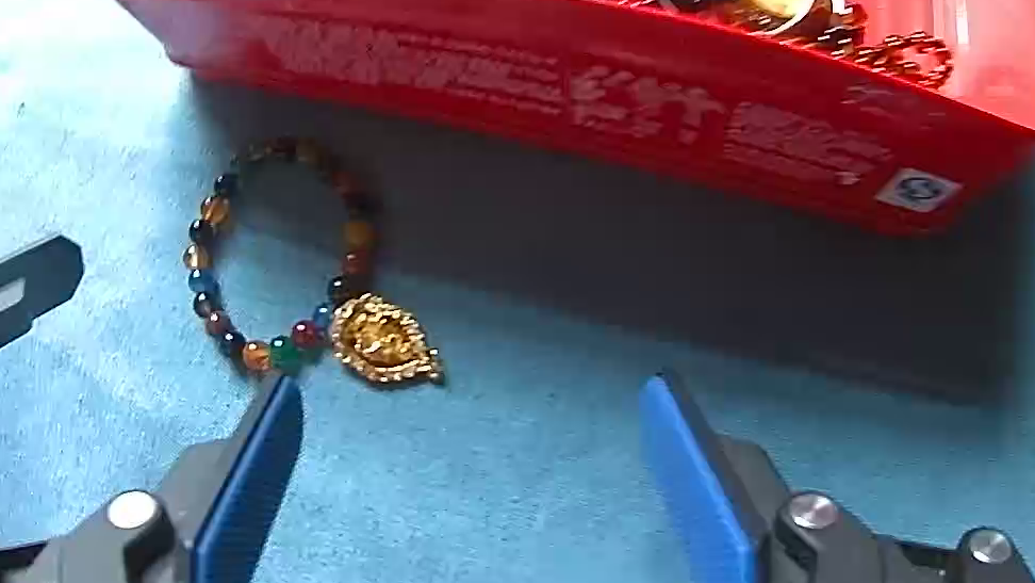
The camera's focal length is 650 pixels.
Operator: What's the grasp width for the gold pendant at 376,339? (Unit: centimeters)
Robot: 2.0 cm
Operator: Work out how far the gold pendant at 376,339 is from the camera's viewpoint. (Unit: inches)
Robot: 6.4 in
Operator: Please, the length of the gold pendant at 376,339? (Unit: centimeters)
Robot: 3.2 cm
